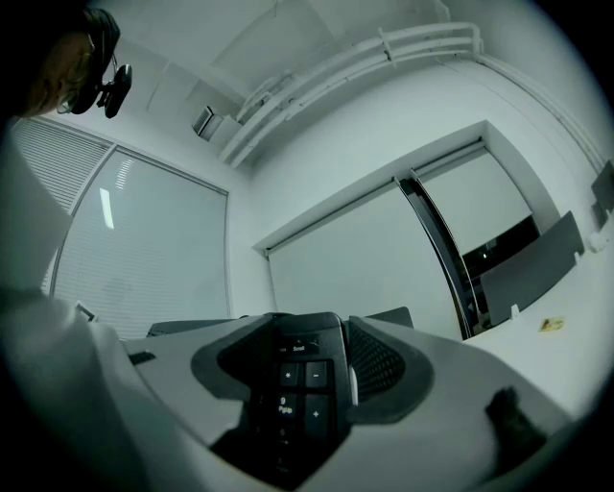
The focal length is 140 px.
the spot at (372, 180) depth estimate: 620 millimetres
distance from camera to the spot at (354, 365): 89 millimetres
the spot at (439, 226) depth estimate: 550 millimetres
